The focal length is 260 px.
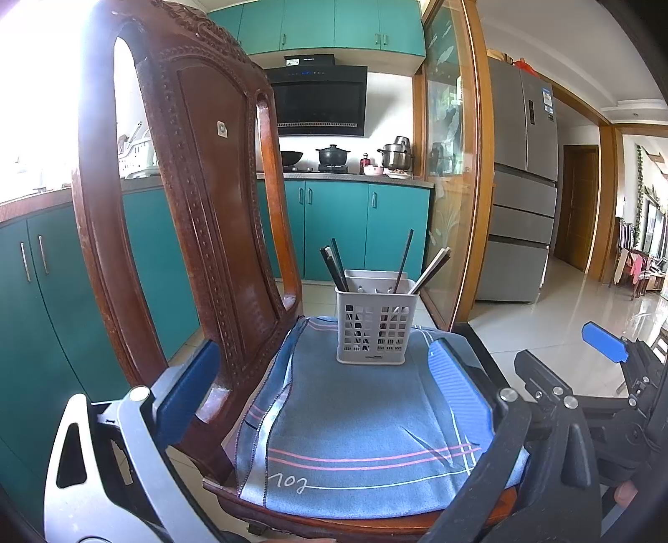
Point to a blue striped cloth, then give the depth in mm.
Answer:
[363,422], 319 mm

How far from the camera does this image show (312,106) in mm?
1706

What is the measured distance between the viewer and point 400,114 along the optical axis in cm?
186.5

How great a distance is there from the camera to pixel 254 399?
0.346 m

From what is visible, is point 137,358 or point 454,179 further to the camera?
point 454,179

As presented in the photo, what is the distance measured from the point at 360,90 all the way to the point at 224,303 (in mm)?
1918

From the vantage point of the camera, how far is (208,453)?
0.191 metres

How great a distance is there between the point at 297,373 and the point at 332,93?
191.4cm

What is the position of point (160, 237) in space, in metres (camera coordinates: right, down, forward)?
(-0.603, -0.108, 0.790)

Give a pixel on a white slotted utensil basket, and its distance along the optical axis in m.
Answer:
[377, 328], 0.417 m

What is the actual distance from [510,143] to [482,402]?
1.905m

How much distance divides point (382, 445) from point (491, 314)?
1600mm

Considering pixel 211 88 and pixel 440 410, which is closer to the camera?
pixel 211 88

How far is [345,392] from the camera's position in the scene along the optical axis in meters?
0.384

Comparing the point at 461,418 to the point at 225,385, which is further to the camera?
the point at 225,385

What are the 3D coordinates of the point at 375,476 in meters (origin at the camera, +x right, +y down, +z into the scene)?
(0.062, 0.253, 0.227)

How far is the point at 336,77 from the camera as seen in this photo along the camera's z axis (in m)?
1.493

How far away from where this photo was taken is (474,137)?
92.9cm

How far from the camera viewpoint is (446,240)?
1.341 m
